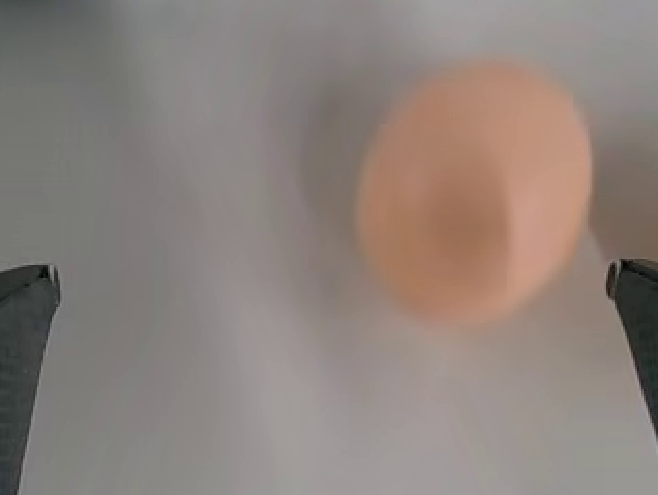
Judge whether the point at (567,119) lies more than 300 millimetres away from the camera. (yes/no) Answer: No.
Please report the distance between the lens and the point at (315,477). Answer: 16.2 centimetres.
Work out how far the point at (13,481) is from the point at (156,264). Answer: 8.9 centimetres.
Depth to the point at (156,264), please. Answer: 17.3 centimetres.
